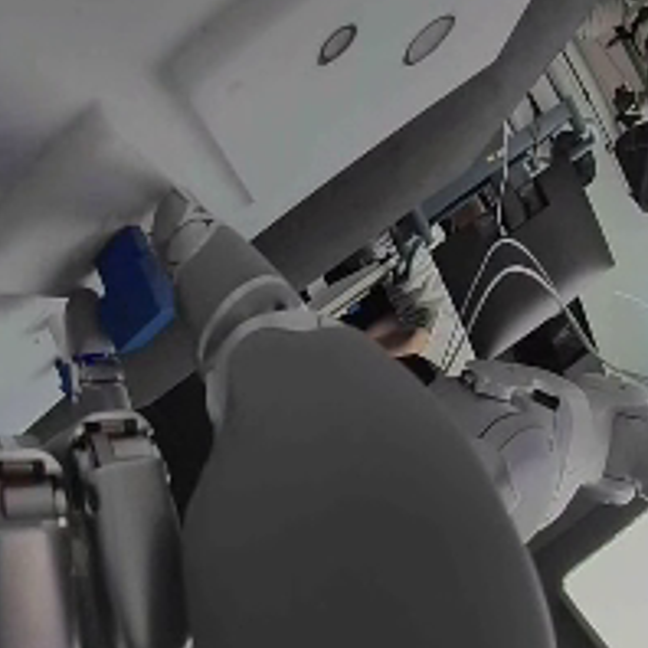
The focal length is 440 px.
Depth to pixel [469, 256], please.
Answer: It's about 142.6 centimetres away.
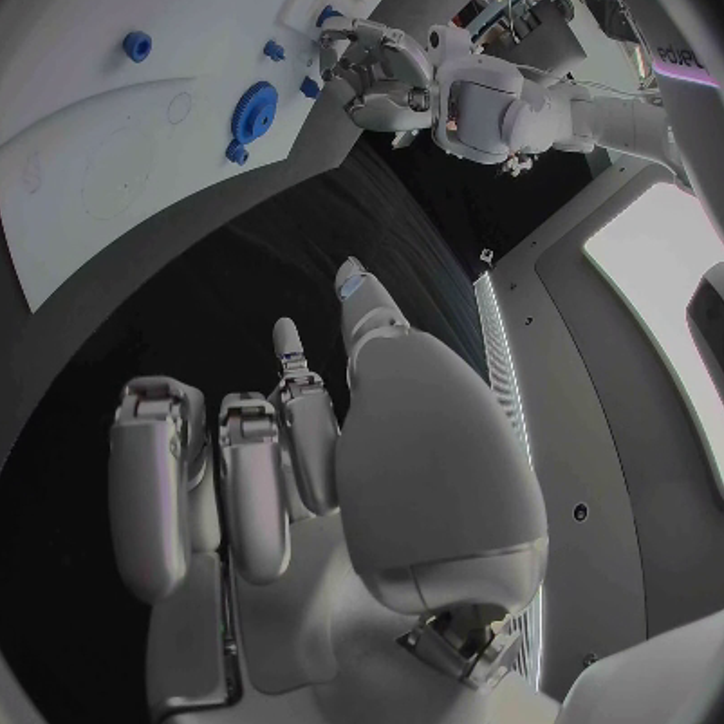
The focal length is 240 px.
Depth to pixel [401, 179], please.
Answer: It's about 264.4 centimetres away.
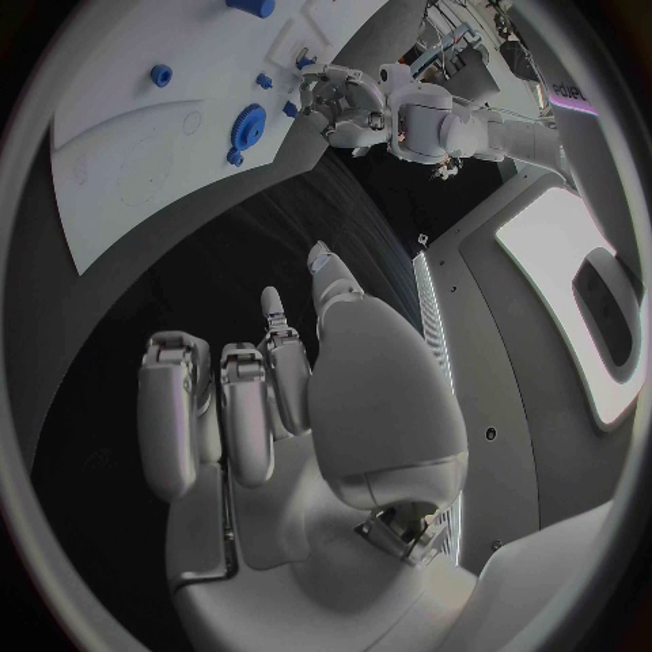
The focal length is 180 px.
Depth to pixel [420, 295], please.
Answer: It's about 244.0 centimetres away.
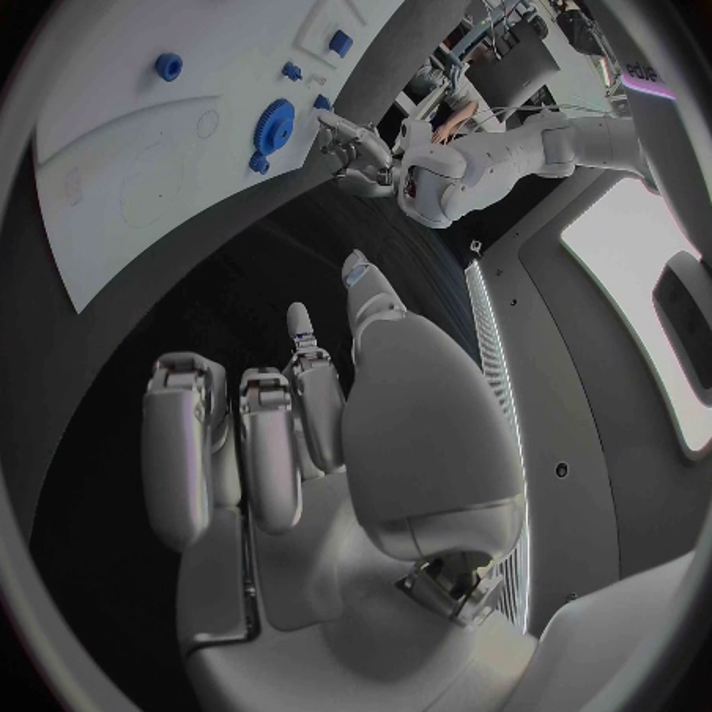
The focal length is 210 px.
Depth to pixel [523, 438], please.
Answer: It's about 120.0 centimetres away.
